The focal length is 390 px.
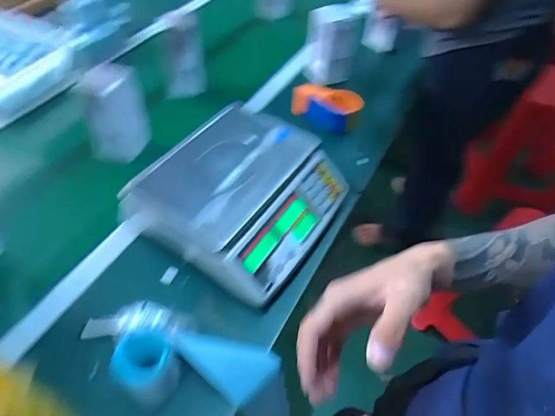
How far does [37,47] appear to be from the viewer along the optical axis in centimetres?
89.7

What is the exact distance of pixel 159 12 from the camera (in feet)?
5.136

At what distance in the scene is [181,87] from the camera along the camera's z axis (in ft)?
3.297

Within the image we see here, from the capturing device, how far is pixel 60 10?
0.979 meters

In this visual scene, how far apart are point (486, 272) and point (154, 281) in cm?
52.3

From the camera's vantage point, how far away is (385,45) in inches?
42.25

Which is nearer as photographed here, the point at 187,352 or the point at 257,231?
the point at 187,352

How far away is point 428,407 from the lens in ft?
1.579

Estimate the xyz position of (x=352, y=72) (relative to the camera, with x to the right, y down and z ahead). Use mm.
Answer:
(191, -343, 997)

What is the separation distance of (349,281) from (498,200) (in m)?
1.428

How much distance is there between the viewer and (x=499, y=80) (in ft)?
2.952

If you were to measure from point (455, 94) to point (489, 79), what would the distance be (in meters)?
0.074

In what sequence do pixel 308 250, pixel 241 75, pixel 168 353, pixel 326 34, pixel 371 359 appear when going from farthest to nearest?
pixel 241 75 > pixel 326 34 > pixel 308 250 > pixel 168 353 > pixel 371 359

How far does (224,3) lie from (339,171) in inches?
34.95

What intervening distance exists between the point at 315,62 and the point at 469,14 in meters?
0.350

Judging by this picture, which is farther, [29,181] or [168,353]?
[29,181]

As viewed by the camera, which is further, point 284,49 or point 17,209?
point 284,49

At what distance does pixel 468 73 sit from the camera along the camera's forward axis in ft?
2.762

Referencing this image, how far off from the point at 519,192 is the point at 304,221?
124.4 centimetres

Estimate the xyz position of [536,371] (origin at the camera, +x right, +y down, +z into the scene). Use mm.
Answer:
(192, 121, 290)

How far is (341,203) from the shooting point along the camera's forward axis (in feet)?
2.325

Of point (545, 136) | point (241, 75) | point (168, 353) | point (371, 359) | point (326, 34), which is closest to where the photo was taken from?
point (371, 359)

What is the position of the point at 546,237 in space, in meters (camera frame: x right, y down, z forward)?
(0.248, 0.027, 0.359)
